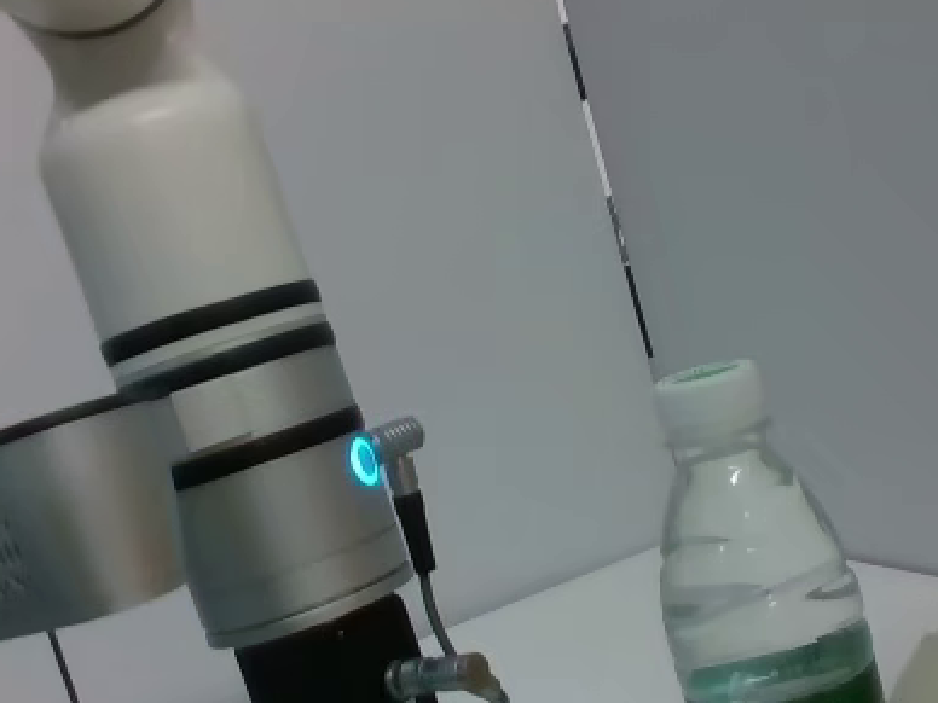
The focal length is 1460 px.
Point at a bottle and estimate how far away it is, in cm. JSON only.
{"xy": [762, 593], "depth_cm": 42.4}
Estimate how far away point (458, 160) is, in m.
0.888
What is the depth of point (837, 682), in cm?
42.6
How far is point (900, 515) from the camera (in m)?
0.768
